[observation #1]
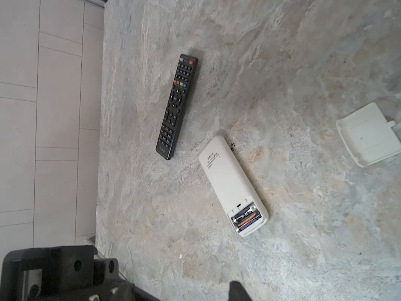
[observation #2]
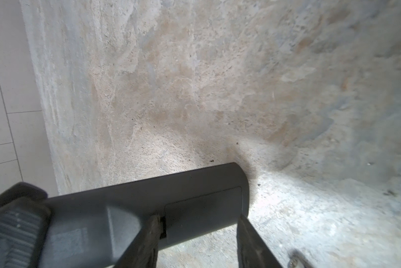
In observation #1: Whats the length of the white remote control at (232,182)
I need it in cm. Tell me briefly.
around 13.3 centimeters
